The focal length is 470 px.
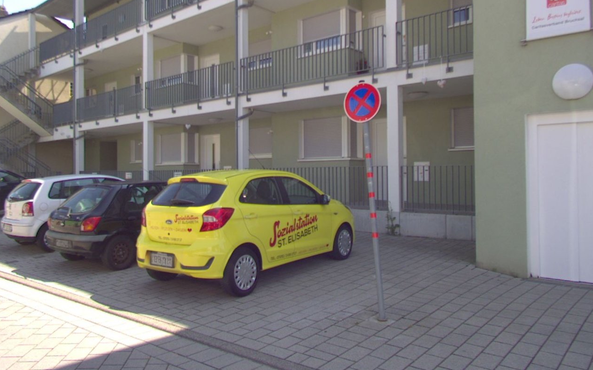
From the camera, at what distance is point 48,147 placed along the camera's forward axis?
23.4 meters

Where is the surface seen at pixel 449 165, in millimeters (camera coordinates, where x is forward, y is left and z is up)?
(11630, -3718, 475)

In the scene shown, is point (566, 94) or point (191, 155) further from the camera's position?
point (191, 155)

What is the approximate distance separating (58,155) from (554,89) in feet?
77.6

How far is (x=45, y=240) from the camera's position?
7416 mm

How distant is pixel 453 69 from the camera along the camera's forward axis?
9.31 metres

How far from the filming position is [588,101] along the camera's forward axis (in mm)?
6240

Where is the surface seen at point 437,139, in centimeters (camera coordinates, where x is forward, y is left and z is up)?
(1191, -351, 112)

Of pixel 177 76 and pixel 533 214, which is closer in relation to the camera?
pixel 533 214

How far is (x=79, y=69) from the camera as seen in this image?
62.5ft

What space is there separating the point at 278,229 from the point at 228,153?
35.4ft

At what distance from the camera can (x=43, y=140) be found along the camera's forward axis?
21.0 metres

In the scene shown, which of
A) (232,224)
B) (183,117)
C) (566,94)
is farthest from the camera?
(183,117)

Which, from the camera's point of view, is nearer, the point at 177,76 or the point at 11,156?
the point at 177,76

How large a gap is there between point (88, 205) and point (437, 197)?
815 cm

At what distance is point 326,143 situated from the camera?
43.7 ft

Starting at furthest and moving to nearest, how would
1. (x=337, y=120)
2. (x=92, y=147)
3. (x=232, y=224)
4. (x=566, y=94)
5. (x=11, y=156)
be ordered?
(x=92, y=147) → (x=11, y=156) → (x=337, y=120) → (x=566, y=94) → (x=232, y=224)

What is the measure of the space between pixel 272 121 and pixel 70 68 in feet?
33.8

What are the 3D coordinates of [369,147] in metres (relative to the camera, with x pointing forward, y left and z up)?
(13.10, -2.01, 1.02)

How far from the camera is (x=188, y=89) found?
47.0 feet

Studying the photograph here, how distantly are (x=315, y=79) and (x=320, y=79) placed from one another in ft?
0.78

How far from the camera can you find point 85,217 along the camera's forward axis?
277 inches

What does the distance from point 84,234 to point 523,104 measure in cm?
665
